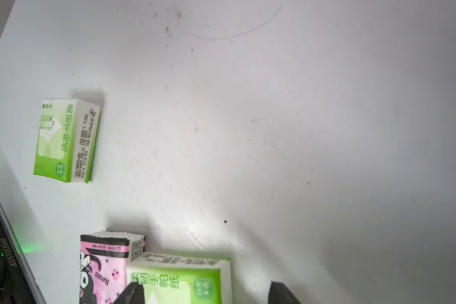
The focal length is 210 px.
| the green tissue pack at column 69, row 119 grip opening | 5.2 centimetres |
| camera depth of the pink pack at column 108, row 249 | 15.5 centimetres |
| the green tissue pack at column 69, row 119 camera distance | 18.3 centimetres |
